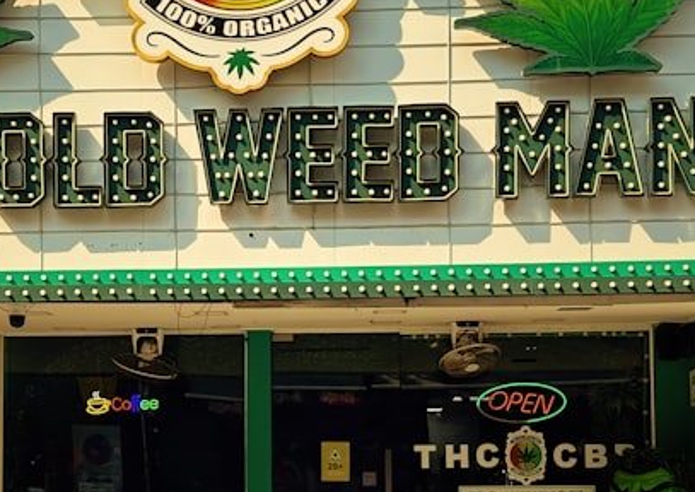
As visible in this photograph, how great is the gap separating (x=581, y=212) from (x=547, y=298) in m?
0.71

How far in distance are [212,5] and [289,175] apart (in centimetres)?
139

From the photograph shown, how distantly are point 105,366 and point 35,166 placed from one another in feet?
10.8

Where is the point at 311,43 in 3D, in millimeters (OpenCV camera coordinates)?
(-265, -1493, 12727)

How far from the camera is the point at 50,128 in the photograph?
42.4 ft

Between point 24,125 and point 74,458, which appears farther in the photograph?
point 74,458

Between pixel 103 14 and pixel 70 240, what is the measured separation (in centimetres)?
172

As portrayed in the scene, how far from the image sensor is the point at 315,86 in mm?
12884

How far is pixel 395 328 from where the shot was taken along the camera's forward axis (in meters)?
15.3

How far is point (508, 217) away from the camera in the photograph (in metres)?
12.8

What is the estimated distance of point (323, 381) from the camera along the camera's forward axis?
1549 centimetres

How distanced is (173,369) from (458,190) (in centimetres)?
377

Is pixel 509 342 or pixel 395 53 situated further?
pixel 509 342

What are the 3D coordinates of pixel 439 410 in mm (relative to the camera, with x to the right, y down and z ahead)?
(818, 1466, 15497)

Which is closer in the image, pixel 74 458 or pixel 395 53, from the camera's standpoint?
pixel 395 53

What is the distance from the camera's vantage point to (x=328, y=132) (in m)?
12.8

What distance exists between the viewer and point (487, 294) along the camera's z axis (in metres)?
12.8

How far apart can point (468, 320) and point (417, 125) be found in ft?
8.30

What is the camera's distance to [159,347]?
599 inches

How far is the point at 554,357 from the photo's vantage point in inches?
607

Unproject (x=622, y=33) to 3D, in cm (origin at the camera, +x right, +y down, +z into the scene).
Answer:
(199, -154, 1262)
